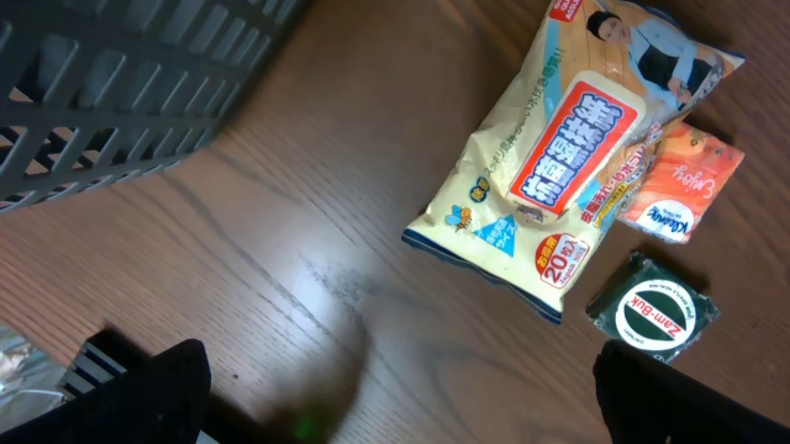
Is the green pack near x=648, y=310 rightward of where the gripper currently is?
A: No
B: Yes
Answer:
B
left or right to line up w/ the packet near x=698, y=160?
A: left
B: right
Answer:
B
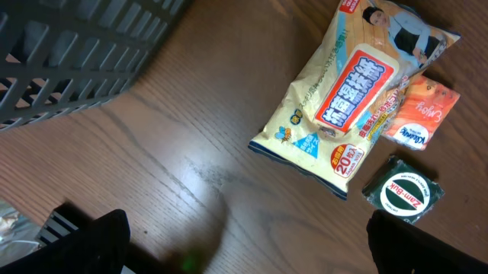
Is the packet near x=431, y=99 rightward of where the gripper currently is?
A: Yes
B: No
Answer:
A
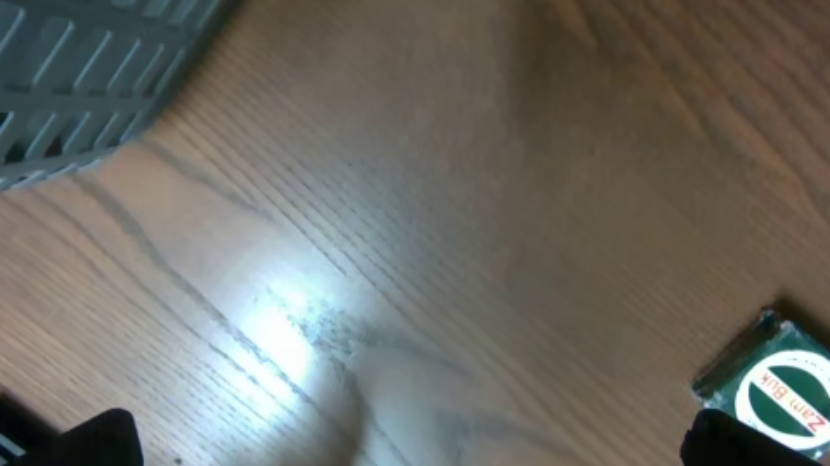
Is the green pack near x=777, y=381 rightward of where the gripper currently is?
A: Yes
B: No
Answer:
A
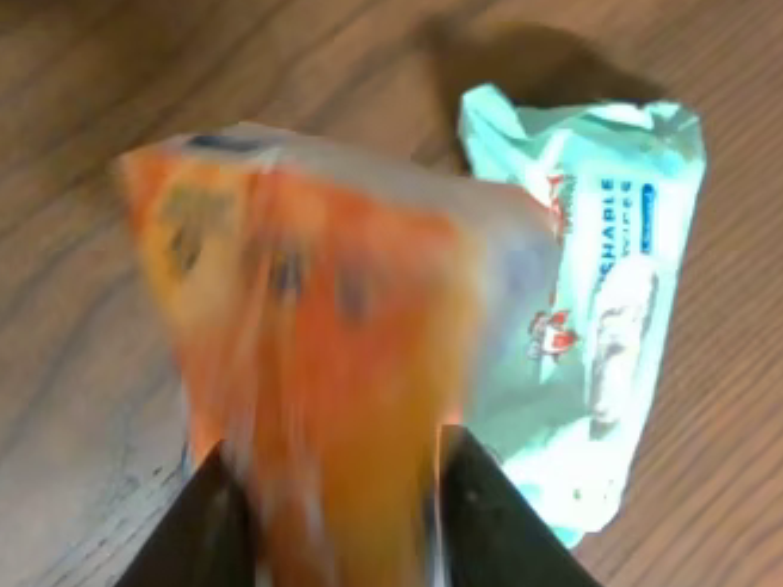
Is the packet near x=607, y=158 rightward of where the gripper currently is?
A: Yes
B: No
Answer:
A
